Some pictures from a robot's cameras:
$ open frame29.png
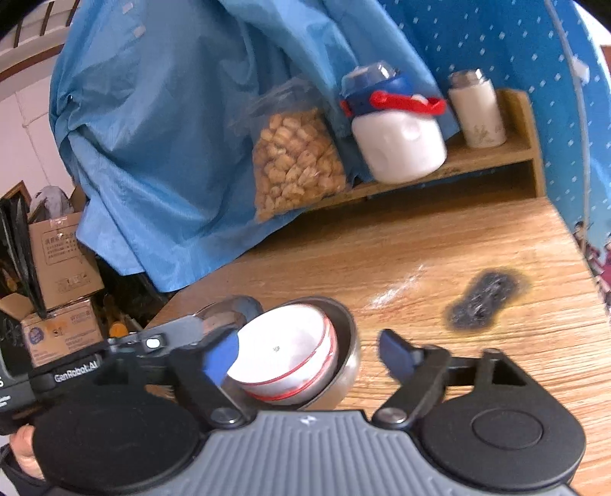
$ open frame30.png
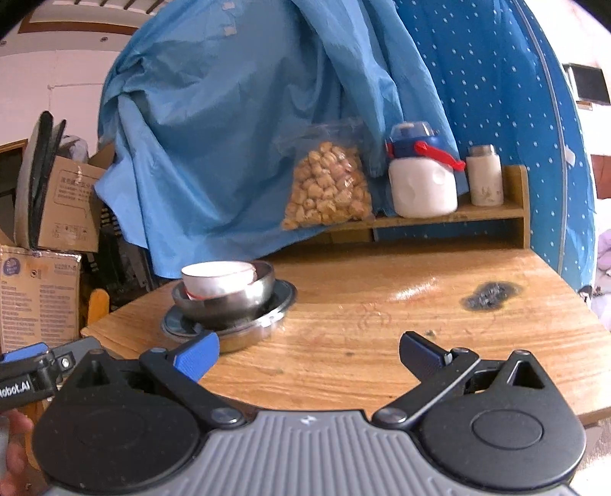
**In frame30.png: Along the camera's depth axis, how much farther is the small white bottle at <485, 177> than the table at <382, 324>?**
It's 13.1 cm deeper.

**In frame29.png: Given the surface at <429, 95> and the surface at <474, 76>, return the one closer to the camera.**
Going with the surface at <474, 76>.

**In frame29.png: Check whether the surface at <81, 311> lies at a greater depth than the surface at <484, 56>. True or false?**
true

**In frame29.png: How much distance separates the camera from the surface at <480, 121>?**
Somewhere near 29.1 cm.

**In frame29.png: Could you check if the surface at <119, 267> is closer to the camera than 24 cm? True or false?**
false

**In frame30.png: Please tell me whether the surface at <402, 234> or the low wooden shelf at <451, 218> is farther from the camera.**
The surface at <402, 234>.

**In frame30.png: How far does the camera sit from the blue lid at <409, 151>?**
Its depth is about 40.0 cm.

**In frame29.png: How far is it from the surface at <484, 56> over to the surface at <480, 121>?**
Best guess: 12.4 cm.

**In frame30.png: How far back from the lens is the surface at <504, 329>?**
Maybe 20.8 cm.

